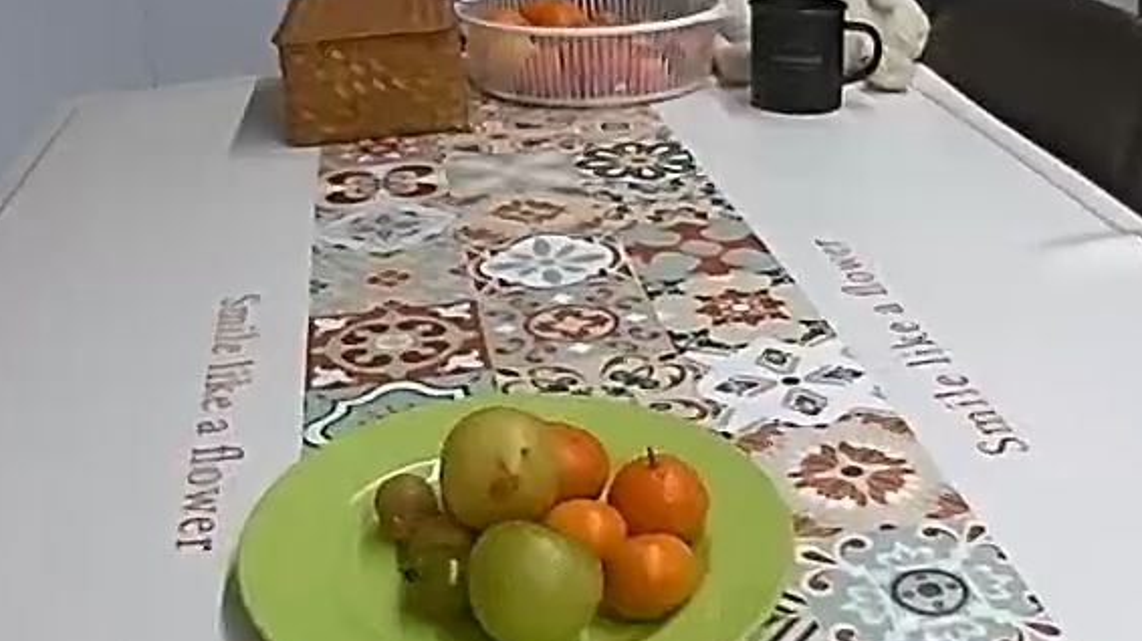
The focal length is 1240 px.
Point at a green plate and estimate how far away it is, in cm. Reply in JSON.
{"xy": [319, 581], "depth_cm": 48.5}
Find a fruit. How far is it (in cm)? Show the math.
Location: (531, 581)
Opposite edges: (470, 556), (589, 619)
Apparent size = √((589 - 470)² + (619 - 556)²) = 135 px
Actual size ≈ 4.8 cm
Depth = focal length · actual size / apparent size = 1240 · 4.8 / 135 = 44.1 cm
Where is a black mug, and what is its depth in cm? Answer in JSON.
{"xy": [800, 35], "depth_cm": 102.0}
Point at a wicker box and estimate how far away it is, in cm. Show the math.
Location: (364, 53)
Opposite edges: (281, 69), (461, 49)
Apparent size = √((461 - 281)² + (69 - 49)²) = 181 px
Actual size ≈ 15.3 cm
Depth = focal length · actual size / apparent size = 1240 · 15.3 / 181 = 104.8 cm
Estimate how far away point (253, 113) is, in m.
1.163
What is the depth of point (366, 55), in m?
1.022
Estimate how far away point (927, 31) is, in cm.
115.5
